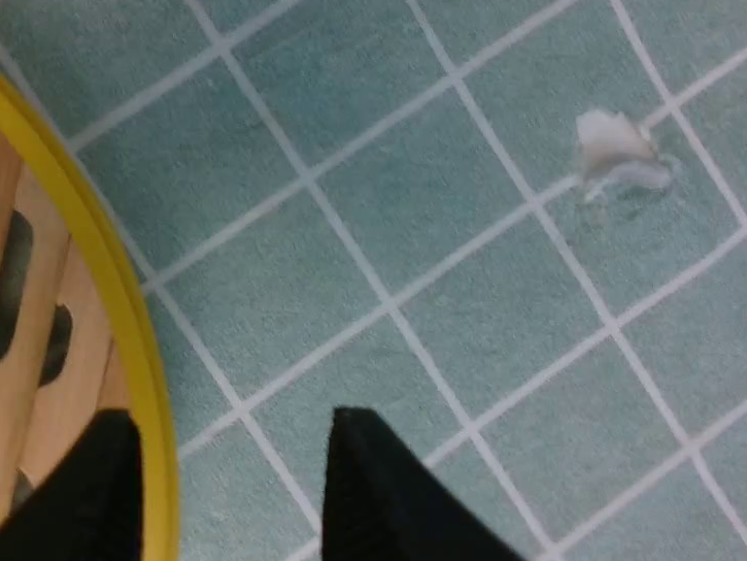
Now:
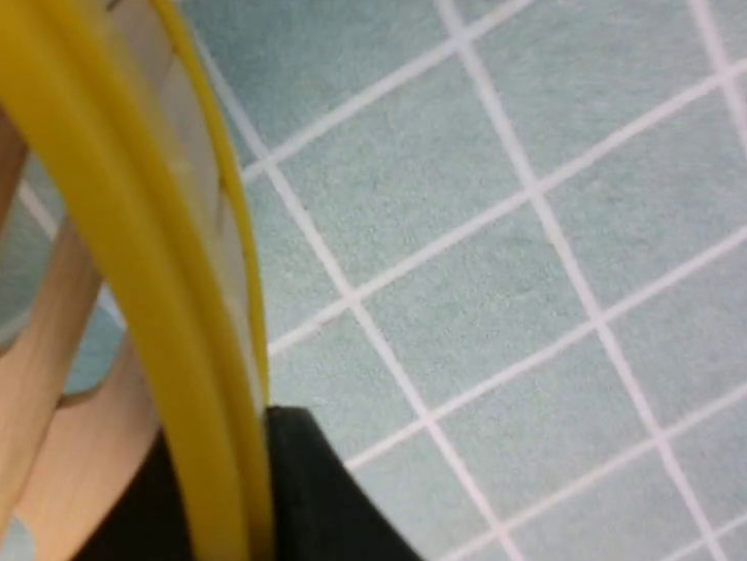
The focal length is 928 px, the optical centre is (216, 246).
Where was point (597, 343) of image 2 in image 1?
[475, 454]
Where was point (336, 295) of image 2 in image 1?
[226, 406]
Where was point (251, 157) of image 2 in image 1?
[143, 277]
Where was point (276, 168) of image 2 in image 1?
[164, 288]
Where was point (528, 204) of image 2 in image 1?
[387, 317]
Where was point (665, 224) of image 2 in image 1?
[512, 334]
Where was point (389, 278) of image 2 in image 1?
[274, 389]
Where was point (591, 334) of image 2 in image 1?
[467, 444]
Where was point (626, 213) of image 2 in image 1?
[476, 325]
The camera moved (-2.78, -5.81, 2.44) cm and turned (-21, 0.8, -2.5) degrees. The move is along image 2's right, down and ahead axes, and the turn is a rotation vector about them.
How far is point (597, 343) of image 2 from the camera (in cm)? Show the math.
Same point in image 1: (475, 454)
Lens distortion: small
Without the rotation = (475, 454) rotated by (21, -0.8, 2.5) degrees = (455, 120)
Parallax in y = 120 - 343 = -223 px
Pixels from centre = 120 - 246 = -126 px
Depth = (focal length × move down - pixels from centre × move ahead) / parallax = (928 × (-5.81) - (-126) × 2.44) / (-223) = (-5391.68 - (-307.44)) / (-223) = -5084.24 / (-223) = 22.8 cm
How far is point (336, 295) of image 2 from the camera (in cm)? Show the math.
Same point in image 1: (226, 406)
Lens distortion: small
Without the rotation = (226, 406) rotated by (21, -0.8, 2.5) degrees = (213, 62)
Parallax in y = 62 - 295 = -233 px
Pixels from centre = 62 - 246 = -184 px
Depth = (focal length × move down - pixels from centre × move ahead) / parallax = (928 × (-5.81) - (-184) × 2.44) / (-233) = (-5391.68 - (-448.96)) / (-233) = -4942.72 / (-233) = 21.2 cm
